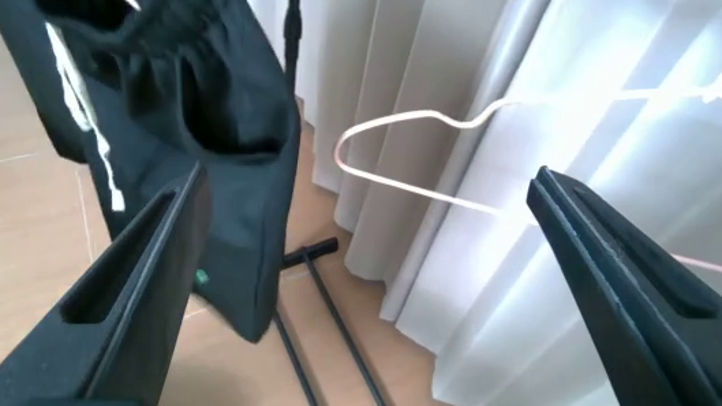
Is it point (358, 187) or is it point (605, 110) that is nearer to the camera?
point (605, 110)

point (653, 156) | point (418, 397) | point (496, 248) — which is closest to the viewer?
point (653, 156)

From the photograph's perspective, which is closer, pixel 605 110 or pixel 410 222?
pixel 605 110

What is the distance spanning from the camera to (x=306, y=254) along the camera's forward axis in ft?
4.32

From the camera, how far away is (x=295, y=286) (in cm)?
126.3

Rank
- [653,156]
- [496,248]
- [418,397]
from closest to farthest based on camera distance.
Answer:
[653,156] → [496,248] → [418,397]

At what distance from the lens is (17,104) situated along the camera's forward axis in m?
1.65

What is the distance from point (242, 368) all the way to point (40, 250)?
740mm

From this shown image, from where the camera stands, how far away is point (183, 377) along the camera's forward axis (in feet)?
3.55

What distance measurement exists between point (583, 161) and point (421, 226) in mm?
465

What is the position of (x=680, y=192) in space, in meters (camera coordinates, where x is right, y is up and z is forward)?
(0.360, 0.012, 0.506)

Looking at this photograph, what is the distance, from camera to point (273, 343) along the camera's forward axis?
1.16 metres

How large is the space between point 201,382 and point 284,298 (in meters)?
0.30

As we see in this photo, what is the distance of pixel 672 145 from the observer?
0.49 metres

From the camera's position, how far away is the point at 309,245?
133.6 cm

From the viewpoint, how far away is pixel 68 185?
4.717ft

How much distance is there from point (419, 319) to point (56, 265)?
1073mm

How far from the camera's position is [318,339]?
1179mm

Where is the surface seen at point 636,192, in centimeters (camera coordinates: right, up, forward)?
(33.5, 1.3, 54.5)

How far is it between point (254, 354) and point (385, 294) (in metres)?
0.40

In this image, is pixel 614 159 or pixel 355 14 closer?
pixel 614 159

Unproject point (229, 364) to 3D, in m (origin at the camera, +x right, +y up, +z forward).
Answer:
(-0.344, -0.420, 1.115)

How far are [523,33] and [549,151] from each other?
0.540 ft
